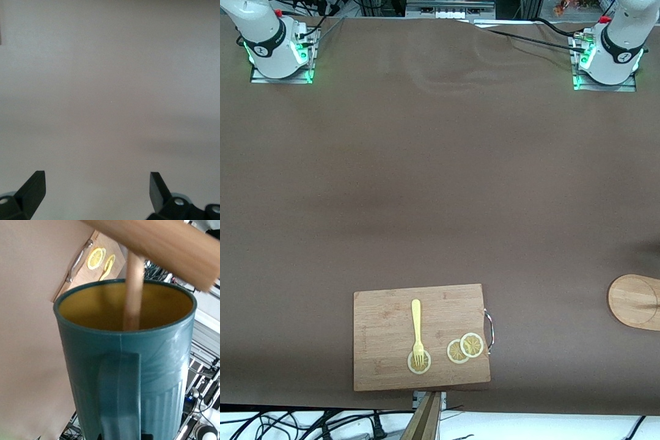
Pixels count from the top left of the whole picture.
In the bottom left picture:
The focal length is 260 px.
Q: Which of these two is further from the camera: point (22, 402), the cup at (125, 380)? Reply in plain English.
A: Comparing the cup at (125, 380) and point (22, 402), the more distant object is point (22, 402).
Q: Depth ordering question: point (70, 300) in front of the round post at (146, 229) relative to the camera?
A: No.
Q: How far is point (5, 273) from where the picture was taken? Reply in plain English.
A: Measured from the camera, point (5, 273) is 0.471 meters away.
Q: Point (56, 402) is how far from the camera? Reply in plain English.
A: Point (56, 402) lies at roughly 1.302 meters from the camera.
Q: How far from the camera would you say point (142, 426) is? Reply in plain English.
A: The camera depth at point (142, 426) is 0.153 meters.
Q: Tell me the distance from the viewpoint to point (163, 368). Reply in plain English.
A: Point (163, 368) has a depth from the camera of 0.133 meters.
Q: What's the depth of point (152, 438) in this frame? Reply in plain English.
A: Measured from the camera, point (152, 438) is 0.144 meters away.
